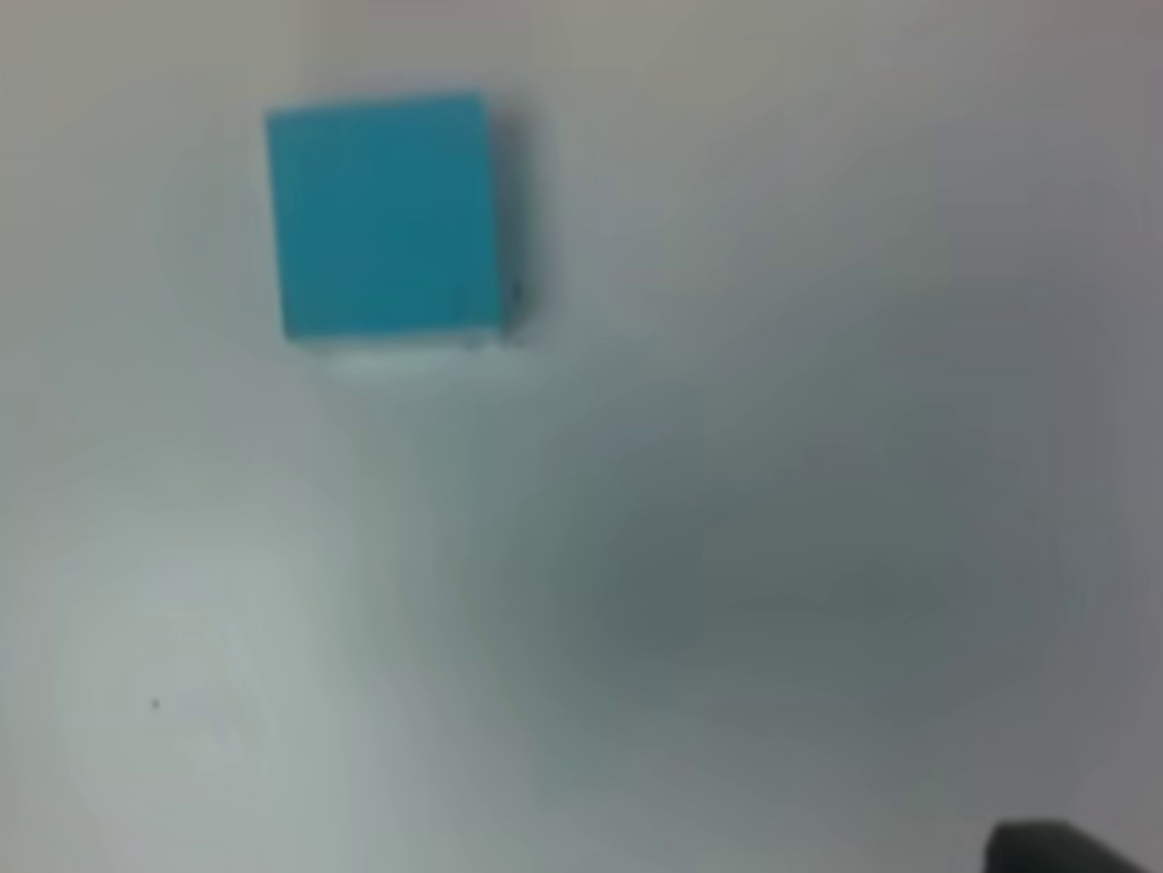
Query: Could you tell me whether the blue block would fit into a gap 20 millimeters wide?
a. No
b. Yes
Result: a
Query: At what distance from the camera does the blue block appear?
a. 281 millimeters
b. 406 millimeters
Result: a
